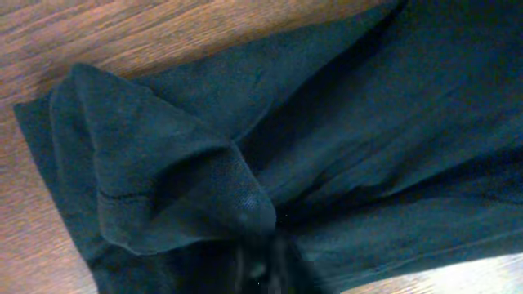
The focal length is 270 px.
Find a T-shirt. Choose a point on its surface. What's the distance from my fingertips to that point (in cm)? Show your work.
Where the fingertips would meet: pixel (259, 241), depth: about 9.5 cm
T-shirt: pixel (331, 135), depth: about 12.4 cm
Ahead = object depth - fingertip depth = 12.4 - 9.5 = 2.9 cm
Right of the fingertips: about 3.3 cm
Down from the fingertips: about -4.0 cm
Straight-line distance = sqrt(ahead^2 + right^2 + down^2) = sqrt(2.9^2 + 3.3^2 + (-4.0)^2) = 5.9 cm
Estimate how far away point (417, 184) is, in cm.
13.7
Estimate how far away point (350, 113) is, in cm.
12.3
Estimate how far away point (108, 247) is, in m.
0.138
